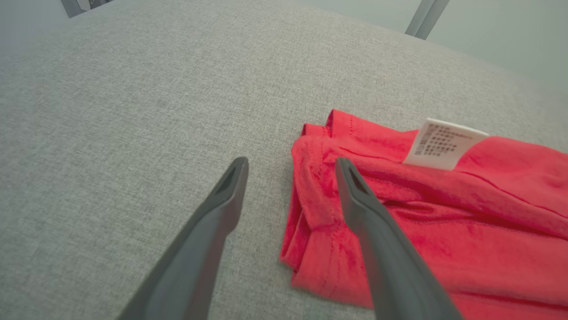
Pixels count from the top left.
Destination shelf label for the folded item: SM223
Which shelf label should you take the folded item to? SM223
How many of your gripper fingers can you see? Two
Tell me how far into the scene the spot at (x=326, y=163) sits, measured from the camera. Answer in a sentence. The spot at (x=326, y=163) sits about 0.12 meters away.
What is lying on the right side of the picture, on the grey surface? A folded red cloth
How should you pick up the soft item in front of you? Pinch a fold gently and lift slowly
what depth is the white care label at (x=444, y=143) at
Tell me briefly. 0.10 meters or so.
